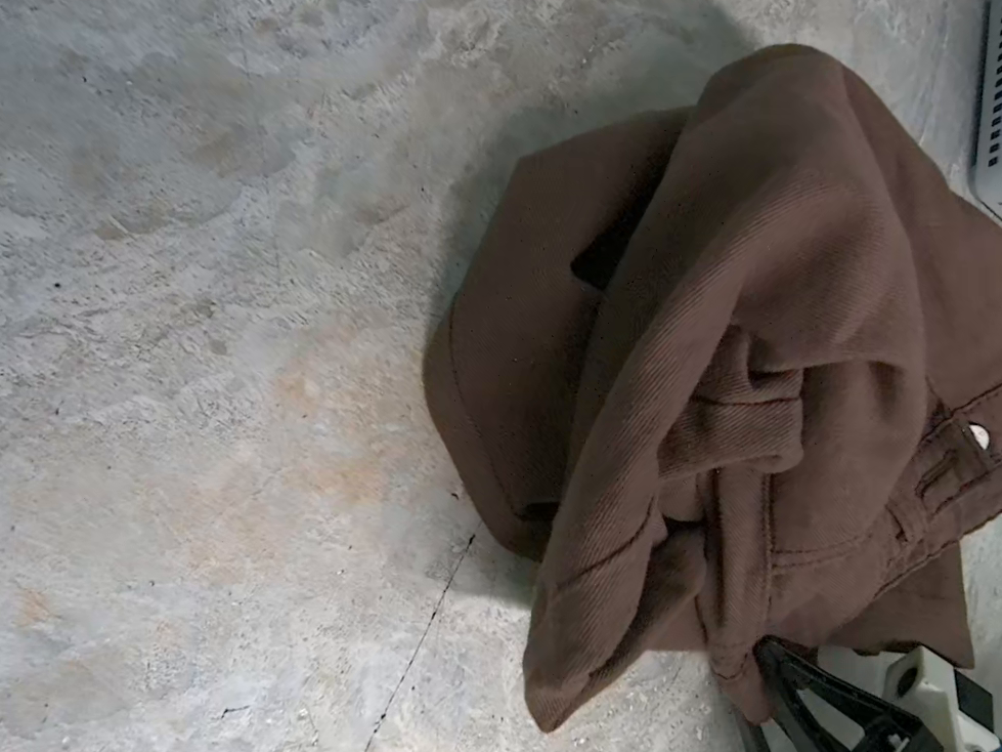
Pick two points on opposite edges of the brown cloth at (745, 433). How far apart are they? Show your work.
Real size ≈ 24.5 cm
Edges: (662, 112), (801, 644)
Size in pixels = √((801 - 662)² + (644 - 112)²) = 550 px
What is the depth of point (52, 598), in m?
0.21
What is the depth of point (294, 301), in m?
0.26
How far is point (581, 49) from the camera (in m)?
0.33
